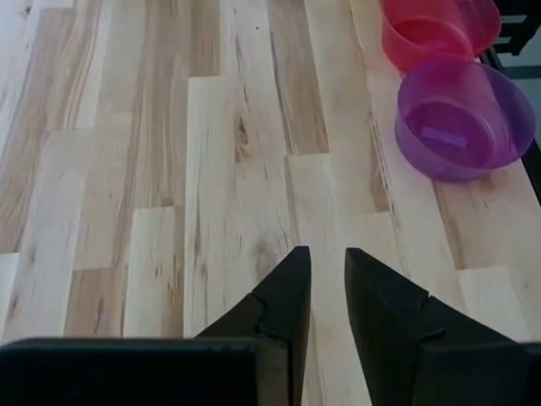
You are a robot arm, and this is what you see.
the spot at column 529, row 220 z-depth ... 30.8 cm.
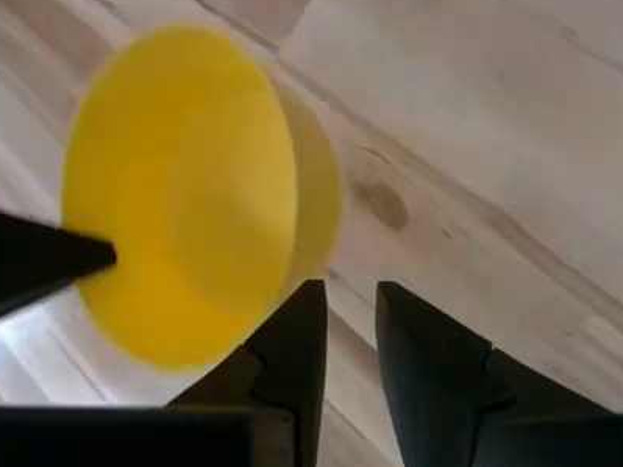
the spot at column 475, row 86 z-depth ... 24.5 cm.
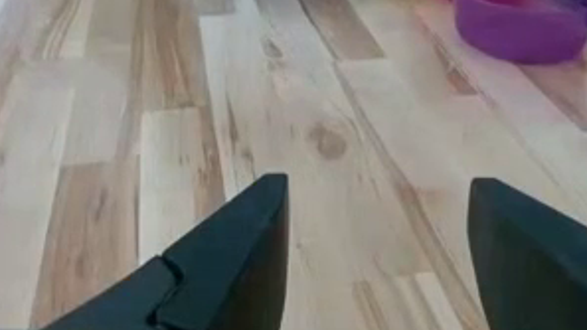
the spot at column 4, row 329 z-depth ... 28.0 cm.
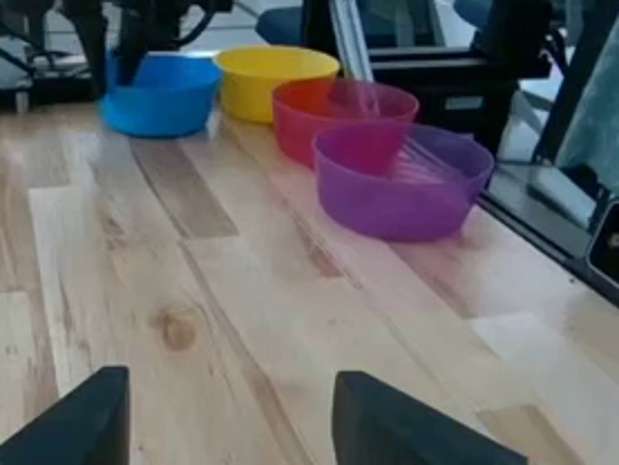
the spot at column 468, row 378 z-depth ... 36.9 cm.
